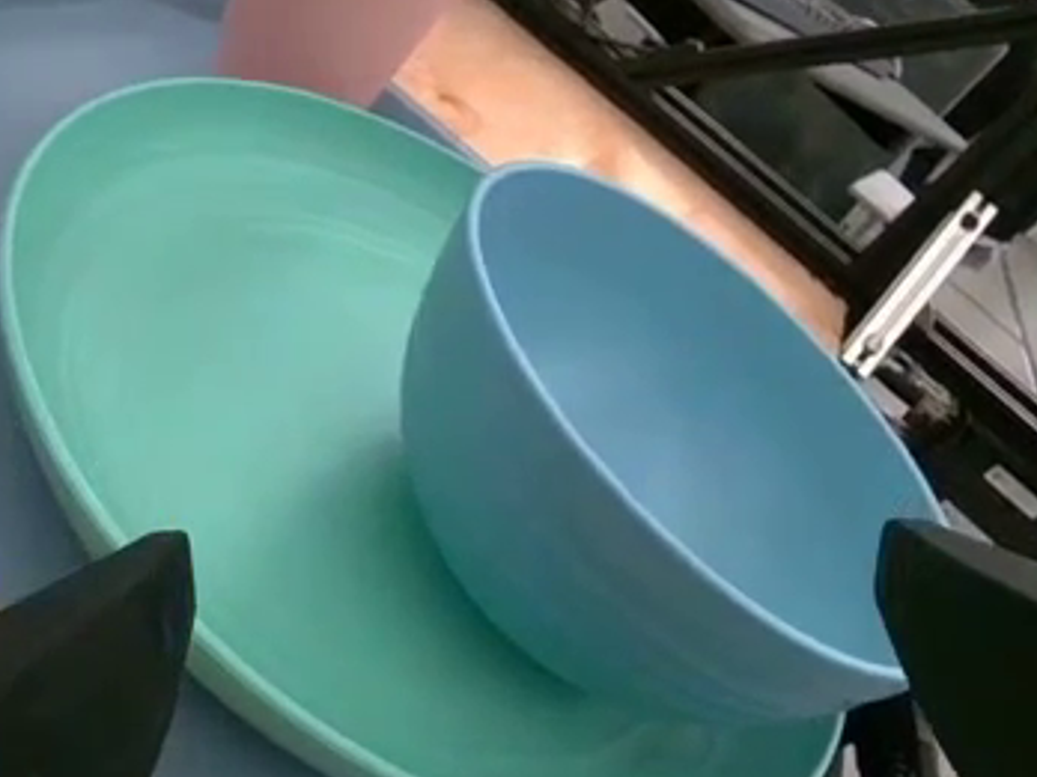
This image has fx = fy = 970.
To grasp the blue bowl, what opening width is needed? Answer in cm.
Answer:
12
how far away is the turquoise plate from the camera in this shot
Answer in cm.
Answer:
26
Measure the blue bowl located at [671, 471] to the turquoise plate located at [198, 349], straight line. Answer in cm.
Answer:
14
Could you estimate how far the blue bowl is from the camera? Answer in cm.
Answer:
29
